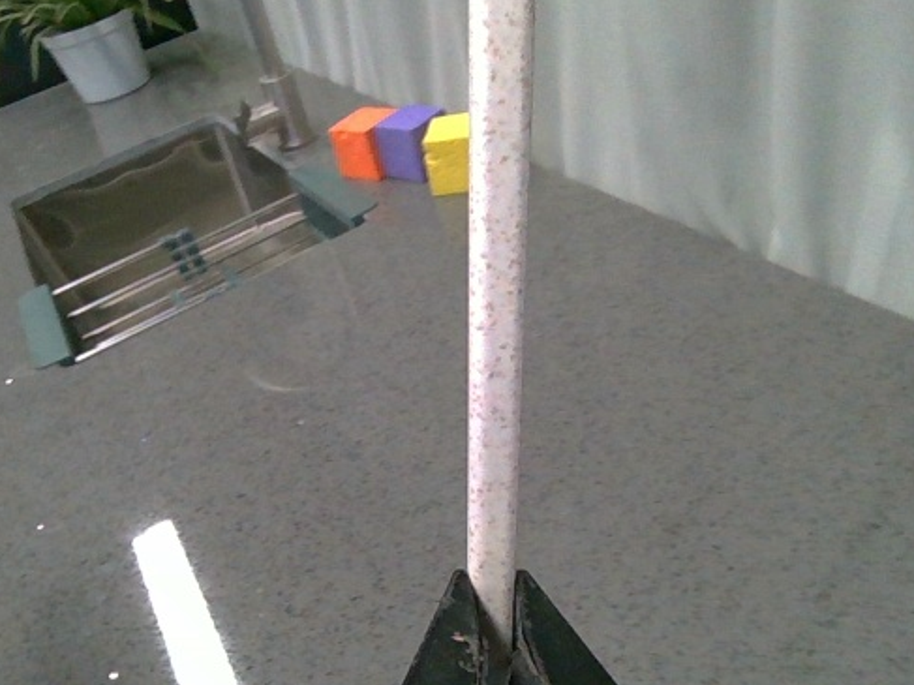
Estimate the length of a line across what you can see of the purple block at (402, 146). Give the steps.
Real size: about 8.0 cm
Opposite edges: (395, 177), (413, 106)
Size in pixels = sqrt((413 - 395)^2 + (177 - 106)^2) = 73 px
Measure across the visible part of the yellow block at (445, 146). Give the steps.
Real size: about 8.5 cm
Opposite edges: (445, 115), (445, 194)
Size in pixels = 194 - 115 = 79 px
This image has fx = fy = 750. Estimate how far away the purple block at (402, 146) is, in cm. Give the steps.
Depth = focal length * real size / size in pixels = 750 * 8.0 / 73 = 82.2 cm
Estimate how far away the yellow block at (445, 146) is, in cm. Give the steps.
Depth = focal length * real size / size in pixels = 750 * 8.5 / 79 = 80.7 cm
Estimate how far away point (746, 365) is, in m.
0.50
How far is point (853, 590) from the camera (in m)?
0.36
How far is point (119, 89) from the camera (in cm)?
150.7
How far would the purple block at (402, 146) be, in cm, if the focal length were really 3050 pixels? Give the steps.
Depth = focal length * real size / size in pixels = 3050 * 8.0 / 73 = 334.2 cm
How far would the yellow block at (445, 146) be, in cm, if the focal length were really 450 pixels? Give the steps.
Depth = focal length * real size / size in pixels = 450 * 8.5 / 79 = 48.4 cm
